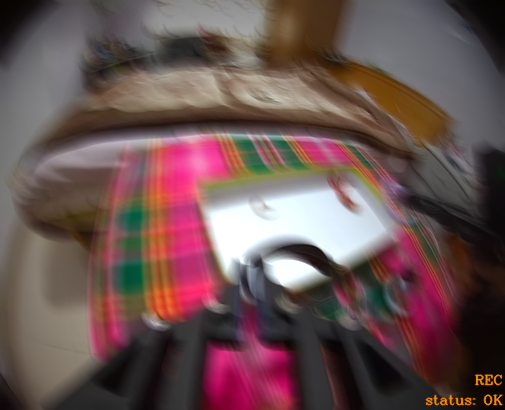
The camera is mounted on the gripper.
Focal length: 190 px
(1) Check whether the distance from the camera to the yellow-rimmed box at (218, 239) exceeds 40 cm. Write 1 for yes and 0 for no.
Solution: 0
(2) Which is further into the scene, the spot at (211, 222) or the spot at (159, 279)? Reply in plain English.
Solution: The spot at (211, 222) is further.
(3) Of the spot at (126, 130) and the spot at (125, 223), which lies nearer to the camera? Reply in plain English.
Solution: That would be the spot at (125, 223).
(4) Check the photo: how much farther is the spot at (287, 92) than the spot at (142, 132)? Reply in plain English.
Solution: Around 54.5 cm, I think.
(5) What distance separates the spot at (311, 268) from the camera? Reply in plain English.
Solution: Depth: 20.9 cm.
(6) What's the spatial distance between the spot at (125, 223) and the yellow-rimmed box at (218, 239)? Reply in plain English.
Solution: About 12.2 cm.
